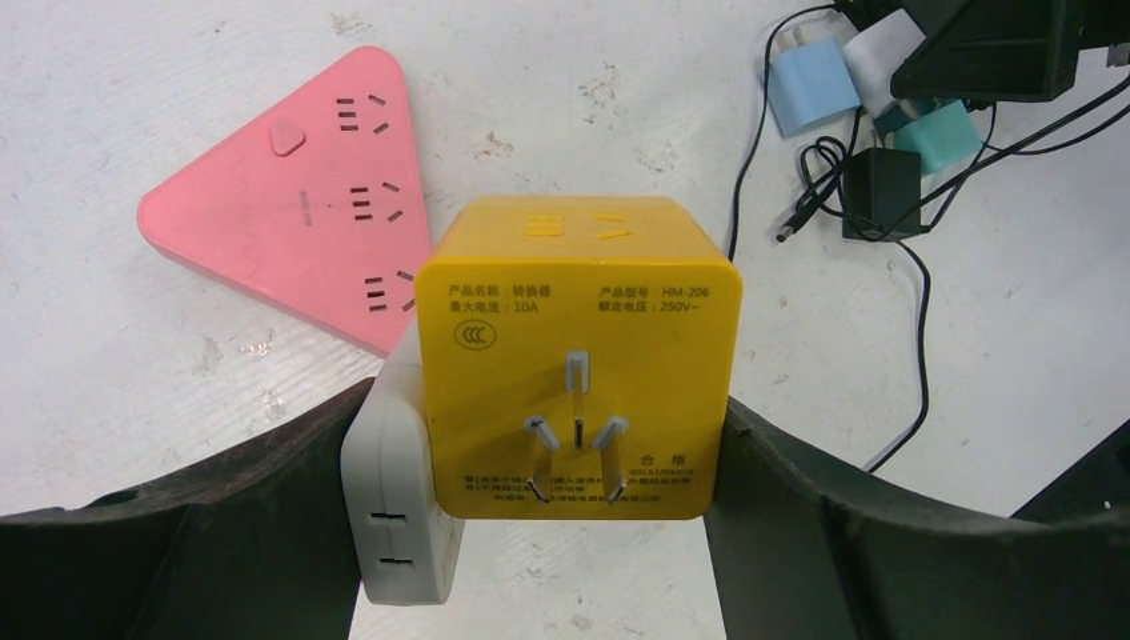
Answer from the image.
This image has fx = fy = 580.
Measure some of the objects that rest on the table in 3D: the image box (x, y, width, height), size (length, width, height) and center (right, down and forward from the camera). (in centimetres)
1. black power adapter: [841, 148, 82, 93], [5.1, 4.1, 2.6], [18.3, -7.0, 34.0] cm

